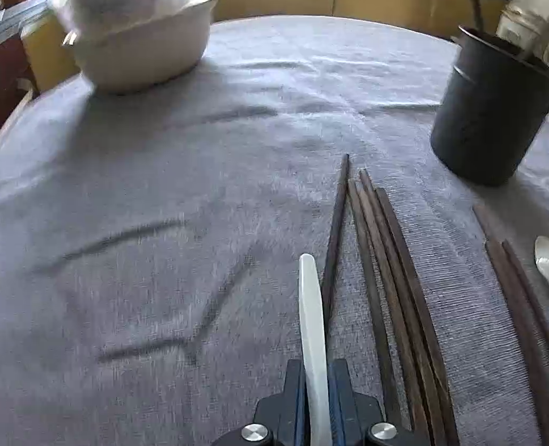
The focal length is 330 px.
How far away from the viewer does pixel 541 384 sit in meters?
0.107

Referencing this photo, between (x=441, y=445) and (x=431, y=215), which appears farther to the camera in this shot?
(x=431, y=215)

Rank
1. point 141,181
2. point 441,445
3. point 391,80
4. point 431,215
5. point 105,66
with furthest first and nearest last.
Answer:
point 391,80
point 105,66
point 141,181
point 431,215
point 441,445

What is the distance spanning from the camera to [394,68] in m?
0.342

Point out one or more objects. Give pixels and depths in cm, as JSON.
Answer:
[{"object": "white spoon", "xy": [314, 325], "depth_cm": 12.2}, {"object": "grey cloth", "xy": [110, 219], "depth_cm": 18.6}]

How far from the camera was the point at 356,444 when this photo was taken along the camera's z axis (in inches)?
2.47

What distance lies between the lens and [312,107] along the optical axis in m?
0.263

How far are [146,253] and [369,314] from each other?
0.389ft

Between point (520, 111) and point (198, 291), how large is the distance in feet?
0.699

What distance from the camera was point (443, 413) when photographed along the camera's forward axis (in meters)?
0.105

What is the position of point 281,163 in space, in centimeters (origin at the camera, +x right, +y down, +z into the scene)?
(0.4, -3.9, 21.1)

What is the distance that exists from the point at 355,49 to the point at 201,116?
0.817 feet

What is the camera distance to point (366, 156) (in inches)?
8.54

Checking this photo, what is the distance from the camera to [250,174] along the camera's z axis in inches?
8.07

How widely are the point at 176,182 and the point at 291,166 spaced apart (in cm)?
7.4

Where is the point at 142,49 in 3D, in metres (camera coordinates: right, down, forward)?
(-0.131, -0.175, 0.269)

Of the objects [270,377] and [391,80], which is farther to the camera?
[391,80]

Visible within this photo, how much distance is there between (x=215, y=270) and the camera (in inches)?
6.22
